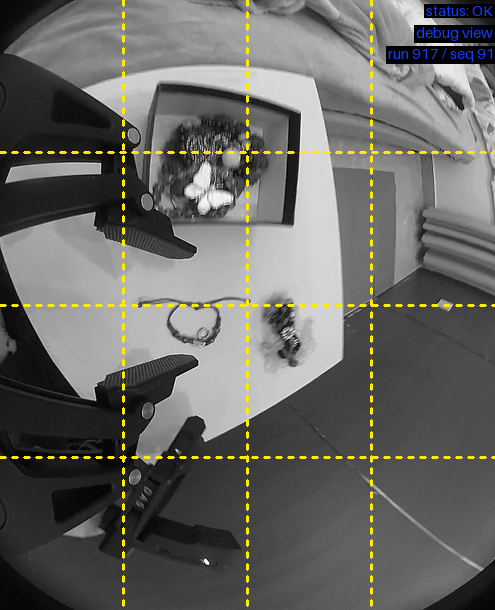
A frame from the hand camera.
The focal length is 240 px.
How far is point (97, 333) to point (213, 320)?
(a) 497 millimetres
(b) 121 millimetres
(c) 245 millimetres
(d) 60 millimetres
b
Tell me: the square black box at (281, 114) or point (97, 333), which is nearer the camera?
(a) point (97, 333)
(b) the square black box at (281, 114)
b
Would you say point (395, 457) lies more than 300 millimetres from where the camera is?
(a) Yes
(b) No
a
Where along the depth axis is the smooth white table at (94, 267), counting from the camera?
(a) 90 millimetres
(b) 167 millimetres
b
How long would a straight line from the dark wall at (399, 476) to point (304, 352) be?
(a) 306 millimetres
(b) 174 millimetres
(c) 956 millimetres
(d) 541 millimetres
d
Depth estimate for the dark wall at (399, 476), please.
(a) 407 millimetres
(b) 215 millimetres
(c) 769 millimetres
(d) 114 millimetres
a
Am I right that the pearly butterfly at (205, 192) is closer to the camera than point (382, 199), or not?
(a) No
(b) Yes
b
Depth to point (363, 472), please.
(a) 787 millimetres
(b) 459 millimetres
b
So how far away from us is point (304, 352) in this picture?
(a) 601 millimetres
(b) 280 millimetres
b
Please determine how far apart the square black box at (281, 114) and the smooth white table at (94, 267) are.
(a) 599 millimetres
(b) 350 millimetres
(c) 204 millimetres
c
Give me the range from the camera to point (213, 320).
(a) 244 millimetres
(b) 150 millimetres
a
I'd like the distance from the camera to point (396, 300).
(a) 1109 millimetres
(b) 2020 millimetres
a
